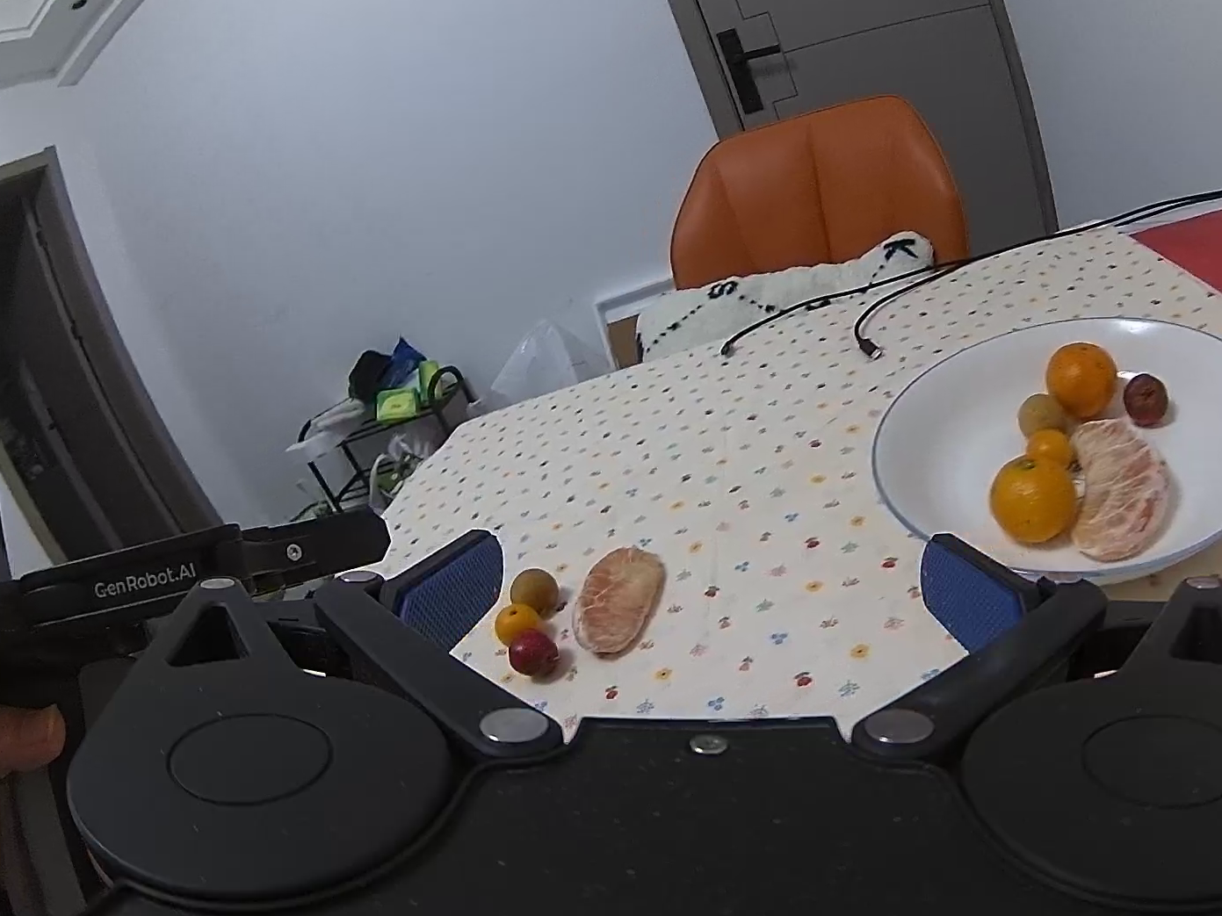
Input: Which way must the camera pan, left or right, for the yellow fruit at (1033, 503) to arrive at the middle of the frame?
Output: Right
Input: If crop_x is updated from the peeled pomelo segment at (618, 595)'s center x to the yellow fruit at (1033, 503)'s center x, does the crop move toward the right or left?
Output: Right
